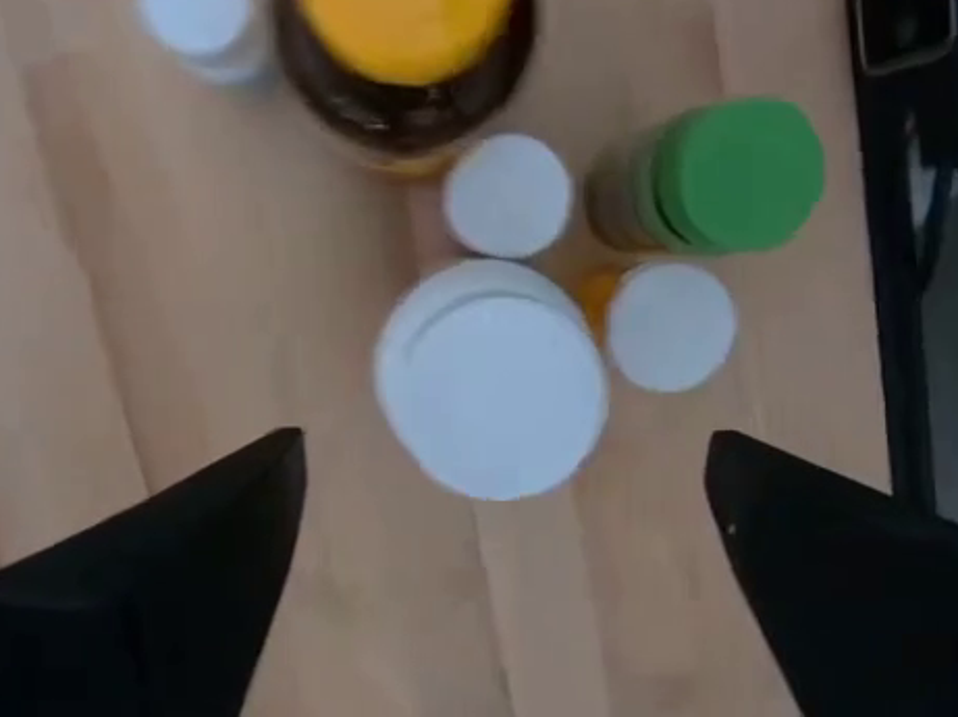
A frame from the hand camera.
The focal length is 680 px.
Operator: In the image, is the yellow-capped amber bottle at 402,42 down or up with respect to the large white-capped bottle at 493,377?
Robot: Up.
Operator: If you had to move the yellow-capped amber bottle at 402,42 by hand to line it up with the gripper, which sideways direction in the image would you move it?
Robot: Right.
